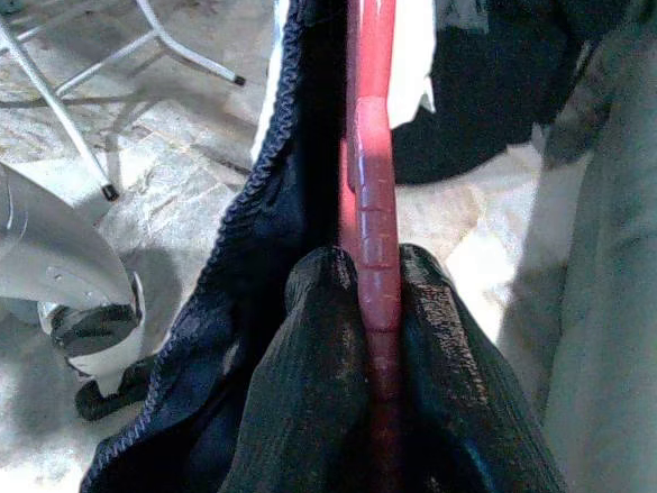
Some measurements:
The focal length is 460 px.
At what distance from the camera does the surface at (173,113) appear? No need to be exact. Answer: 114cm
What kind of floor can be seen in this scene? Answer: The floor is pale and stone-like, with a marbled pattern of greys and beiges.
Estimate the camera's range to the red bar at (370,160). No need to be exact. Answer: 8cm
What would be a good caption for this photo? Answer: Two dark, fabric-covered gripper fingers close around a red hanger-like bar beside dark navy cloth.
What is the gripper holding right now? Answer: A red, ridged bar
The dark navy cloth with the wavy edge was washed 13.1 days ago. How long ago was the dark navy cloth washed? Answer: 13.1 days ago
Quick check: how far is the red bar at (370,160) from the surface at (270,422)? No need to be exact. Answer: 4cm
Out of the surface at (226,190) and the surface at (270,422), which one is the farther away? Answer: the surface at (226,190)
